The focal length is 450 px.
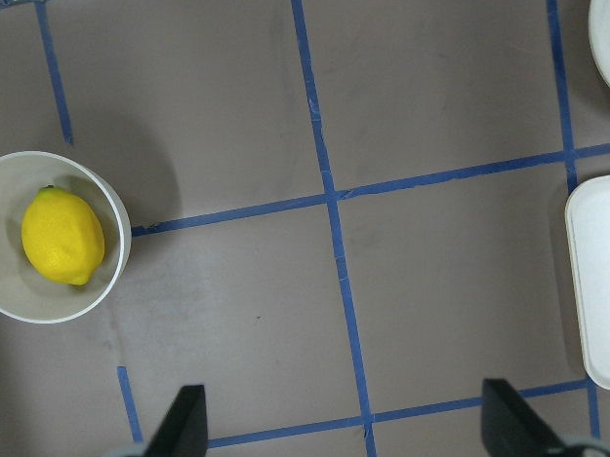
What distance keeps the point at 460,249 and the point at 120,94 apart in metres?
0.368

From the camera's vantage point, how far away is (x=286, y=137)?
0.444 m

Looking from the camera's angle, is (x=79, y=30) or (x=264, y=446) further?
(x=264, y=446)

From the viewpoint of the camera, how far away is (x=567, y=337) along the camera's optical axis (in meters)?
0.465

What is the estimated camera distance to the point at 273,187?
1.479ft

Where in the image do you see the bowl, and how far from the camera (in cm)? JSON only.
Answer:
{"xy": [123, 244], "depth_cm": 39.1}

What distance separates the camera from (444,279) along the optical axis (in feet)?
1.508

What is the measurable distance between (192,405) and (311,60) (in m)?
0.372

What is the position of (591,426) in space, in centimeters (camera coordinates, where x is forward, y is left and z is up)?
(47.7, -30.5, -21.1)

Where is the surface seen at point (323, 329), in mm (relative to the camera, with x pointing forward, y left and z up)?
(469, -19, -105)

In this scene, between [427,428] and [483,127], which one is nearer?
[483,127]

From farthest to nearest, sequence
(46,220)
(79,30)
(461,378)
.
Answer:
(461,378)
(79,30)
(46,220)

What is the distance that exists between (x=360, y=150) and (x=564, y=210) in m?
0.211

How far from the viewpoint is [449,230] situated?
0.453m

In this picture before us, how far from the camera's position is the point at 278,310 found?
46.7cm

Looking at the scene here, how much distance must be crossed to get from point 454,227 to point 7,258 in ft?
1.417

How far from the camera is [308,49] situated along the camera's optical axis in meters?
0.433

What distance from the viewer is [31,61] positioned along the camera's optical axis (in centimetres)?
43.9
